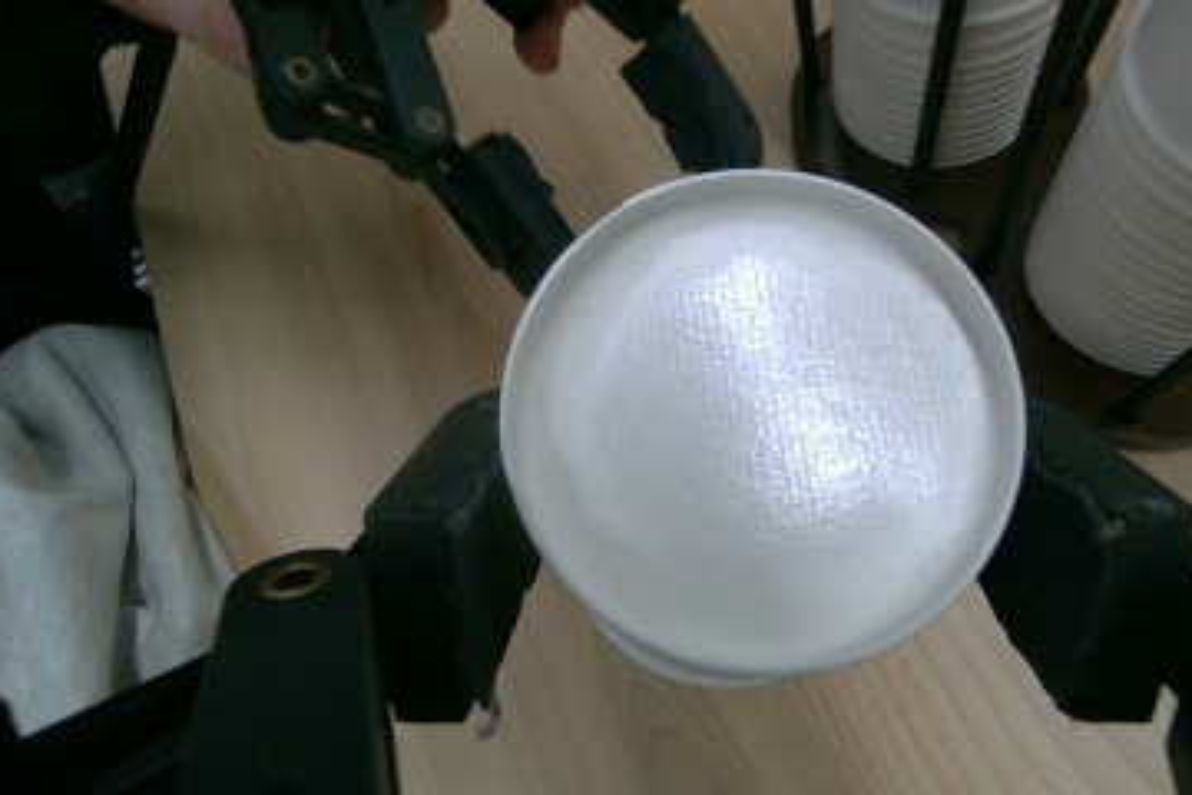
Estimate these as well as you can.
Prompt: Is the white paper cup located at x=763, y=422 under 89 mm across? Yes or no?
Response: Yes.

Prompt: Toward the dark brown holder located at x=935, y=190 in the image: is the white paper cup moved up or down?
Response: Up.

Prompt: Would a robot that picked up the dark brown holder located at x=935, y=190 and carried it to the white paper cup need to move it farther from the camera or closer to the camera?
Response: Closer.

